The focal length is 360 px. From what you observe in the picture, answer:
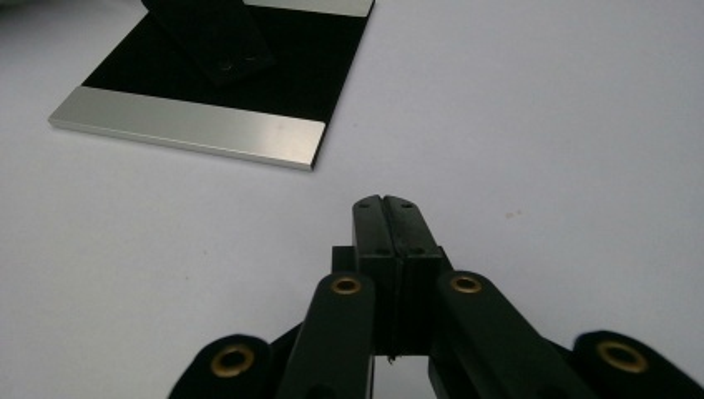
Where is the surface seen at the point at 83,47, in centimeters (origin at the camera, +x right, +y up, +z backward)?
(-18.4, 10.4, -24.6)

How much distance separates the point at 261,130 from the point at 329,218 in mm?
66

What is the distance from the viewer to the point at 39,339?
14.3cm

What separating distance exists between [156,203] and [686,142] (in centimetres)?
27.1

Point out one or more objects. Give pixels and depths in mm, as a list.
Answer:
- plate [249, 67]: 219 mm

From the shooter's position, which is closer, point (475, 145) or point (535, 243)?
point (535, 243)

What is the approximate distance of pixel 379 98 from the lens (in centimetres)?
20.9

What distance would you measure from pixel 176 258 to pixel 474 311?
0.139 m

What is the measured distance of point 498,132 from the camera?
0.193 metres

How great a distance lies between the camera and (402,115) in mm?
202

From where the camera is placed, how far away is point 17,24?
0.858 ft

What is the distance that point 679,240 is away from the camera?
15.7cm

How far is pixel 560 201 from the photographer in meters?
0.169

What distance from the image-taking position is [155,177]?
18.4 cm

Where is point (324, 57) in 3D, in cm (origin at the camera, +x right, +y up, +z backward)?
(-1.7, 9.0, -22.8)

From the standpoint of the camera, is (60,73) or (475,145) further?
(60,73)

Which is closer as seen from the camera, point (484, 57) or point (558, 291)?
point (558, 291)

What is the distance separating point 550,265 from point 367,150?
100mm
